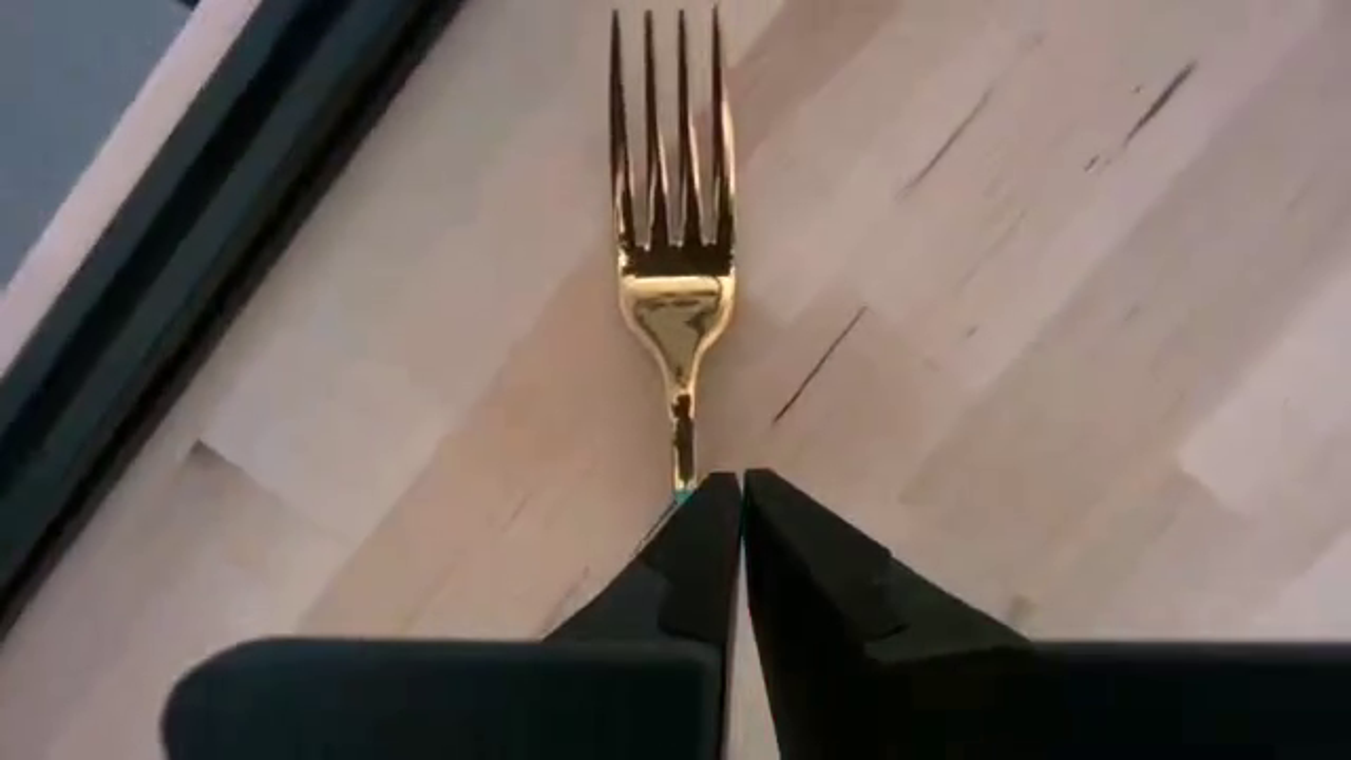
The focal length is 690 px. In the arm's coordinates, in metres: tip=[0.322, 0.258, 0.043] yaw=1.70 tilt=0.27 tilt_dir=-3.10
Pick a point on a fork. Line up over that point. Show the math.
Fork: pixel (678, 271)
Spot straight below the gripper: (722, 455)
Offset right in the picture ≈ -0.009 m
Offset up in the picture ≈ 0.040 m
Picture right, in the arm's axes = (cos(yaw), sin(yaw)) = (cos(1.70), sin(1.70)) = (-0.129, 0.992)
Picture up, in the arm's axes = (-sin(yaw), cos(yaw)) = (-0.992, -0.129)
Move = offset right × picture right + offset up × picture up = -0.009 × (-0.129, 0.992) + 0.040 × (-0.992, -0.129) = (-0.039, -0.014) m
Target = tip + move = (0.322, 0.258) + (-0.039, -0.014) = (0.283, 0.244) m
Length of the move = √((-0.039)² + (-0.014)²) = 0.041 m
Lined up before moving (within 0.02 m)? 0.041 ≥ 0.02, so no
